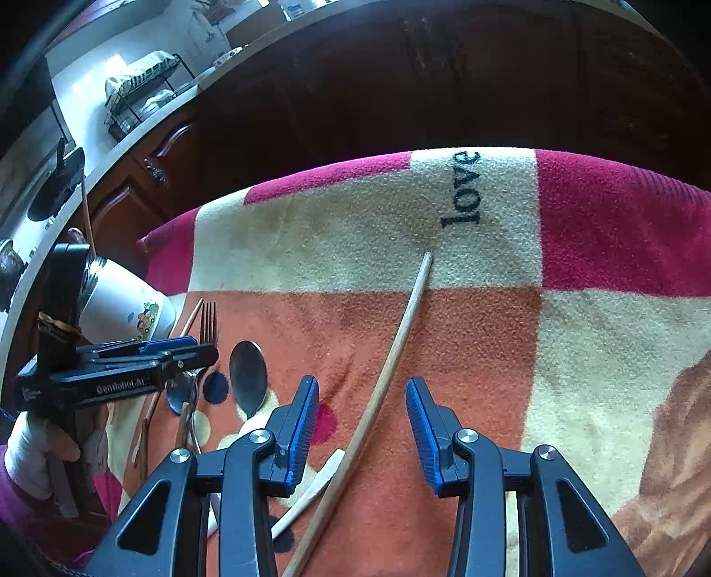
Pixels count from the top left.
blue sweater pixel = Not in frame
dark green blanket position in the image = Can't see any dark green blanket
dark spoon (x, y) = x=248, y=373
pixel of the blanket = x=355, y=231
